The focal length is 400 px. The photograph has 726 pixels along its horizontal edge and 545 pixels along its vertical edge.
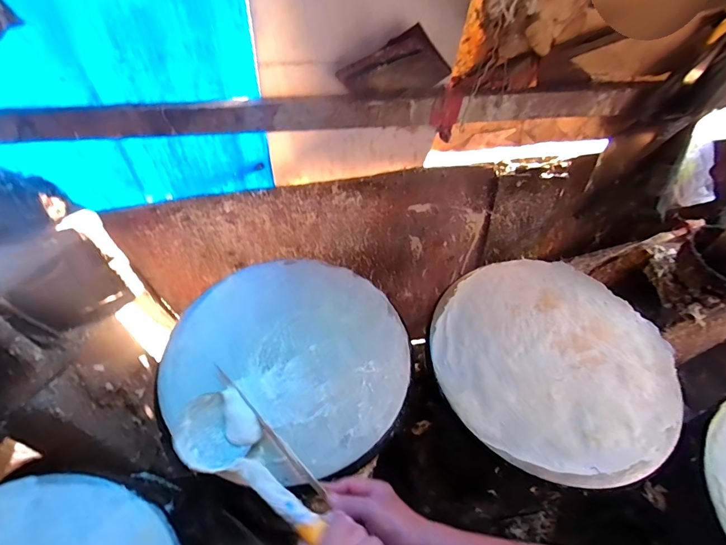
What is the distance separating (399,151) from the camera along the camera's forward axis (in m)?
0.79

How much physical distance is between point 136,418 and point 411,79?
2.751 ft

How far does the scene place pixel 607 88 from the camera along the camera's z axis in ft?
2.24

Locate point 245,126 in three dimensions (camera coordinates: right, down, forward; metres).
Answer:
(-0.190, -0.237, 0.644)

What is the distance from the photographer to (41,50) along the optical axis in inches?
22.29

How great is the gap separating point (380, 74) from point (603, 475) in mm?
641

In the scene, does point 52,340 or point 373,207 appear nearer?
point 52,340

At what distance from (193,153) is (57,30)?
24.4cm

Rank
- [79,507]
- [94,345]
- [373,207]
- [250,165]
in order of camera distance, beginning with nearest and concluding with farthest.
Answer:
[79,507], [94,345], [250,165], [373,207]

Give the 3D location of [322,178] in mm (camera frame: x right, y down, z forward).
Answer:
(-84, -196, 823)

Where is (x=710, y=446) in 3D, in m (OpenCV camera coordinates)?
(0.490, 0.245, 0.558)

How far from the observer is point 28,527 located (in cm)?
44.6

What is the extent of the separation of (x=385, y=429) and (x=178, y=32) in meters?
0.65

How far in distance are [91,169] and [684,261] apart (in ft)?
3.67

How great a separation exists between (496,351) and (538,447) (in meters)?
0.15

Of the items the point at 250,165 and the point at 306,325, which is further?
the point at 250,165

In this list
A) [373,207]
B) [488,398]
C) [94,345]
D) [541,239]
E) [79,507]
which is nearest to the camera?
[79,507]

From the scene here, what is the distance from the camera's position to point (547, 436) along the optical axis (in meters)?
0.55

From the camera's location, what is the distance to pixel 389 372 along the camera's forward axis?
60.4 cm

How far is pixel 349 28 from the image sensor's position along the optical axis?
0.61 meters

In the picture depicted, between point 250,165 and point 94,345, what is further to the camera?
point 250,165

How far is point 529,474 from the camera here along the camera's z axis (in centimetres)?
52.9

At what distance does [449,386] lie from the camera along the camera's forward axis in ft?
1.96
